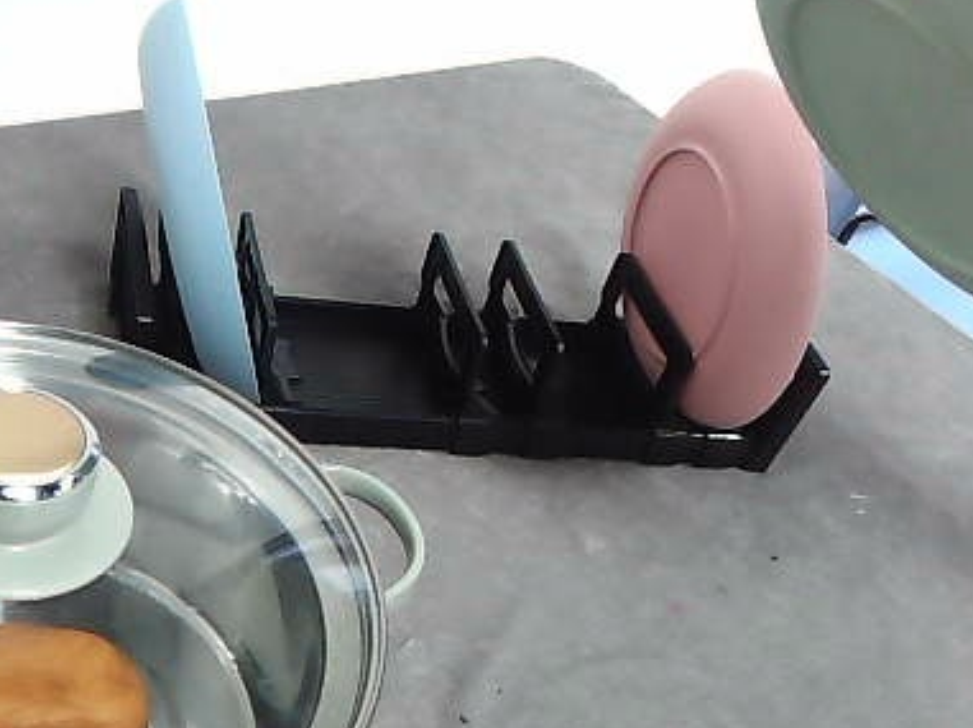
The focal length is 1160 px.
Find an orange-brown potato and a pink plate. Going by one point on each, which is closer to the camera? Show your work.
Orange-brown potato: pixel (47, 703), depth ≈ 38.2 cm
Pink plate: pixel (726, 210), depth ≈ 61.5 cm
Depths: 38.2 < 61.5
Closer to the camera: orange-brown potato
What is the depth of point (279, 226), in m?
0.814
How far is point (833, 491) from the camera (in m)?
0.742
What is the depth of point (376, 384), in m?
0.693
